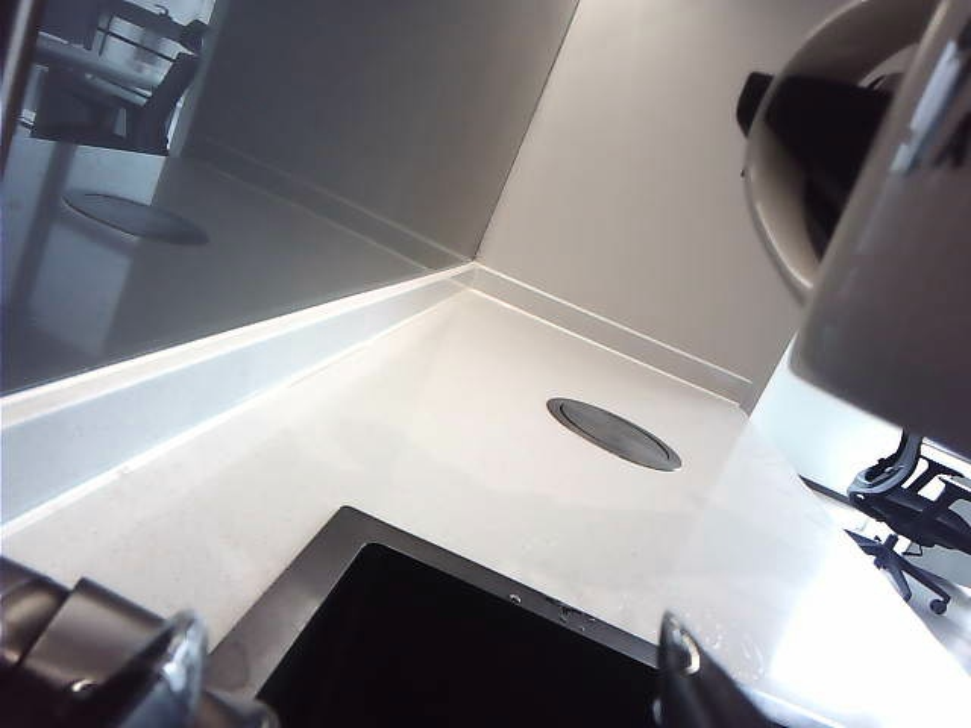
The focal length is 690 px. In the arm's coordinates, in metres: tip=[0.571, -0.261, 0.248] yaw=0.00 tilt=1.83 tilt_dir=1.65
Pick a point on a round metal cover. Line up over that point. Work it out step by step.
Round metal cover: pixel (137, 219)
Spot straight below the gripper: below the picture
Gap right in the picture: about -0.170 m
Gap up in the picture: about 0.252 m
Picture right, in the arm's axes = (cos(yaw), sin(yaw)) = (cos(0.00), sin(0.00)) = (1.000, 0.000)
Picture up, in the arm's axes = (-sin(yaw), cos(yaw)) = (0.000, 1.000)
Move = gap right * picture right + gap up * picture up = -0.170 * (1.000, 0.000) + 0.252 * (0.000, 1.000) = (-0.170, 0.252) m
Target = tip + move = (0.571, -0.261) + (-0.170, 0.252) = (0.401, -0.009) m
Length of the move = sqrt((-0.170)^2 + 0.252^2) = 0.304 m
Lined up before moving (within 0.02 m)? 0.304 >= 0.02, so no
